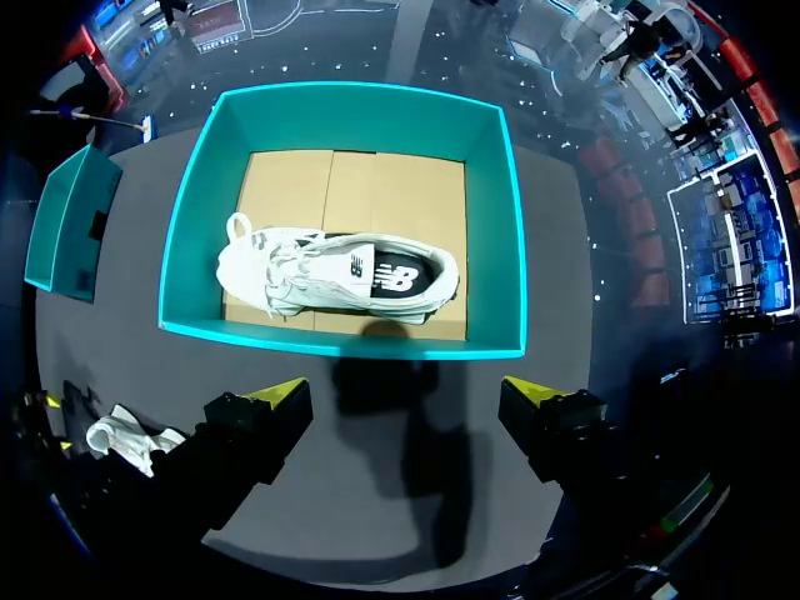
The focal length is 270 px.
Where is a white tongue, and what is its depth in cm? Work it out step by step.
Location: (348, 265)
Opposite edges: (309, 270), (373, 270)
Apparent size = 373 − 309 = 64 px
True size ≈ 6.4 cm
Depth = focal length × true size / apparent size = 270 × 6.4 / 64 = 27.0 cm
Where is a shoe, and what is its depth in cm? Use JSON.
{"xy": [284, 271], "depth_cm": 24.5}
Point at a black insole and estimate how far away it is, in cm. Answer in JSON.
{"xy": [404, 275], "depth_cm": 30.6}
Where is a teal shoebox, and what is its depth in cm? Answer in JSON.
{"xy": [320, 115], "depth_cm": 28.5}
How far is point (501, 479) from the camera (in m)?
0.350
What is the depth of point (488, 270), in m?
0.311
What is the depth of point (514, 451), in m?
0.361
